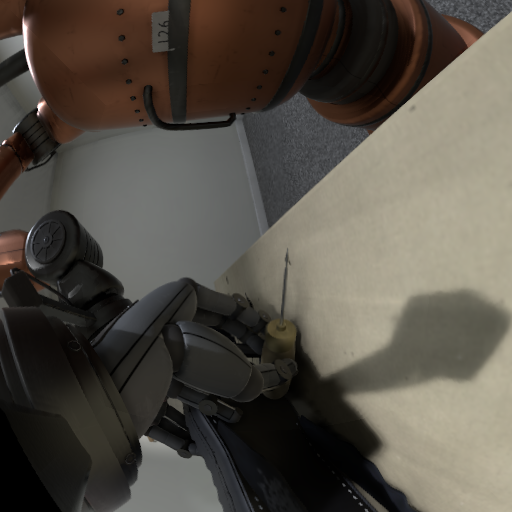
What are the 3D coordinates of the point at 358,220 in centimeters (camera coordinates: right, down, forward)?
(3.5, -1.2, 6.9)

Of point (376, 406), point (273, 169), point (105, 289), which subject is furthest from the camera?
point (273, 169)

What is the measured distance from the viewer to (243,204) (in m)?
2.359

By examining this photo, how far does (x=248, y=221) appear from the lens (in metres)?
2.341

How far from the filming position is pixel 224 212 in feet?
7.527

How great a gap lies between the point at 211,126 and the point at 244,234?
79.79 inches

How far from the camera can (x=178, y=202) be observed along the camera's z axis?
2194mm

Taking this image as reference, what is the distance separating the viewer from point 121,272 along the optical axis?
1940 millimetres

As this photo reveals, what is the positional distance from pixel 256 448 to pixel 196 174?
8.203 ft

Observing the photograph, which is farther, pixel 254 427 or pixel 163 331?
pixel 254 427

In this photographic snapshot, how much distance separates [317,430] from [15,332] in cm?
16.0

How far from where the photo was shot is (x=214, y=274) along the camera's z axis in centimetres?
216.6

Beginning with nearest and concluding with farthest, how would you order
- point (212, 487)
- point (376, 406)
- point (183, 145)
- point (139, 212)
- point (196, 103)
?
1. point (376, 406)
2. point (196, 103)
3. point (212, 487)
4. point (139, 212)
5. point (183, 145)

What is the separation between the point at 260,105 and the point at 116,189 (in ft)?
7.880

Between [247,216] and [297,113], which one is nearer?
[297,113]

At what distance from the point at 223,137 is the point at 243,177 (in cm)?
62.1

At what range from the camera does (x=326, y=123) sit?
3.560ft

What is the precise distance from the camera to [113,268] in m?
1.923

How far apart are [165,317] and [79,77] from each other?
0.259 m

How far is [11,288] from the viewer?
0.067 metres

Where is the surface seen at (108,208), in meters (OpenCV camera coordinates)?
(-1.586, -0.511, 1.995)

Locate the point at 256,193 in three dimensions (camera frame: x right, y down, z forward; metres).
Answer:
(0.006, -0.693, 2.403)

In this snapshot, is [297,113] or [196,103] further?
[297,113]
